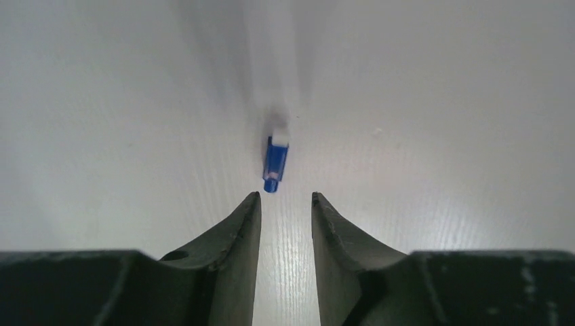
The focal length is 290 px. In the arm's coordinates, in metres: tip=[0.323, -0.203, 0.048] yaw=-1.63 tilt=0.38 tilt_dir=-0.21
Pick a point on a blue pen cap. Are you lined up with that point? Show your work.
Blue pen cap: at (275, 165)
Spot straight below the gripper: (283, 172)
Error right in the image ~ -0.005 m
Error up in the image ~ 0.006 m
Image right, in the arm's axes = (cos(yaw), sin(yaw)) = (cos(-1.63), sin(-1.63)) = (-0.059, -0.998)
Image up, in the arm's axes = (-sin(yaw), cos(yaw)) = (0.998, -0.059)
Move = error right * image right + error up * image up = -0.005 * (-0.059, -0.998) + 0.006 * (0.998, -0.059) = (0.006, 0.005) m
New position = tip + move = (0.323, -0.203) + (0.006, 0.005) = (0.329, -0.198) m
Distance to move = sqrt(0.006**2 + 0.005**2) = 0.008 m
Lined up (within 0.02 m)? 0.008 < 0.02, so yes
